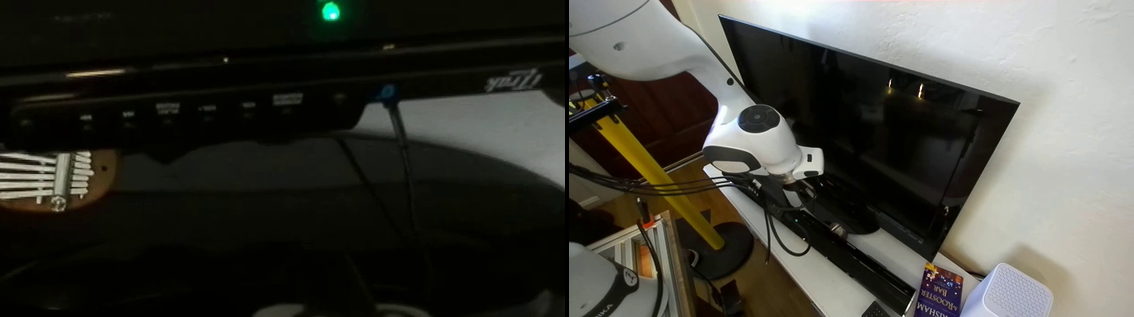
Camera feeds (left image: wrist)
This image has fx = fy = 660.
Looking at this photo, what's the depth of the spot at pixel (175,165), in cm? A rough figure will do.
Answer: 30 centimeters.
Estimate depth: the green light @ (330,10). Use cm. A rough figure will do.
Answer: 22 centimeters.
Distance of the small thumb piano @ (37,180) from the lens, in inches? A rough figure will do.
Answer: 10 inches.
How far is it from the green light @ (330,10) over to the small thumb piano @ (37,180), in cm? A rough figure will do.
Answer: 14 centimeters.
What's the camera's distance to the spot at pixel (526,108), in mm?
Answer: 333 millimeters.
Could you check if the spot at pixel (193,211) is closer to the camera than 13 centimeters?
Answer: Nope.
